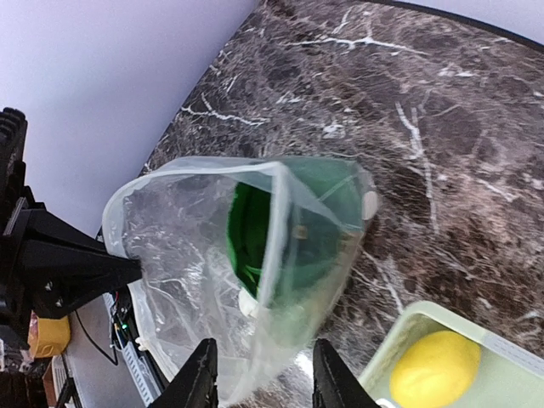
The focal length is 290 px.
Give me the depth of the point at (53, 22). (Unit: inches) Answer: 15.8 inches
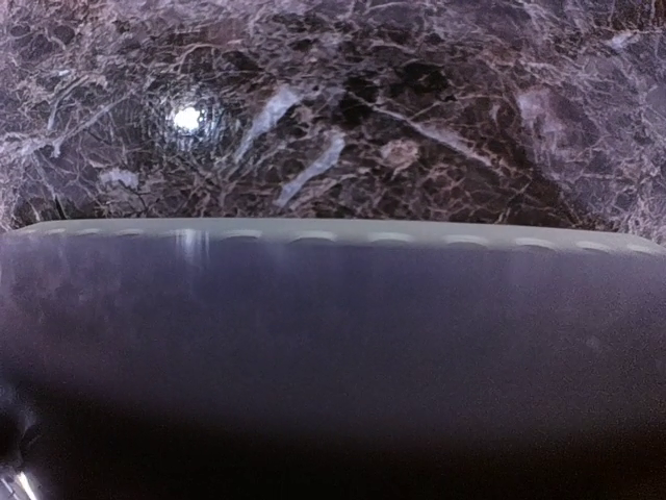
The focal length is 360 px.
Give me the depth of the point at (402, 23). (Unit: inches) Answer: 2.8 inches
